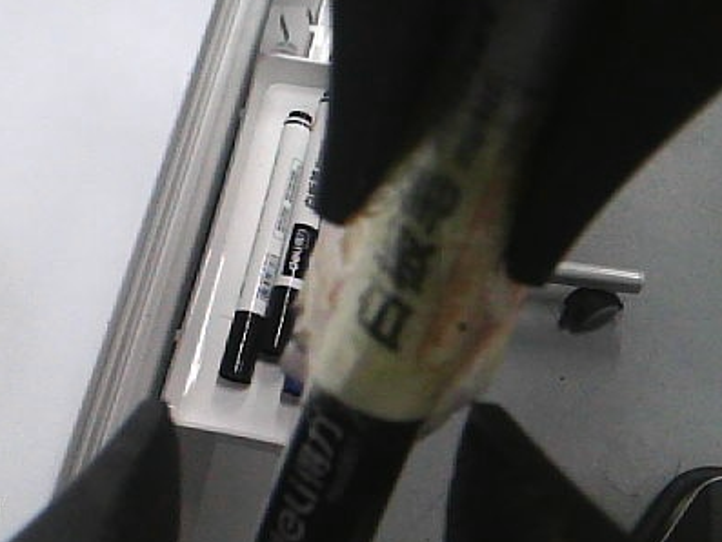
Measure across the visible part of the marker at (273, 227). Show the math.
Real size ~ 14.4 cm
Endpoints: (233, 381), (305, 111)
Apparent size = sqrt((305 - 233)**2 + (381 - 111)**2) = 279 px
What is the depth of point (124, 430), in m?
0.102
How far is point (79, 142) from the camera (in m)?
0.261
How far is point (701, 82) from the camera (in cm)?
7.8
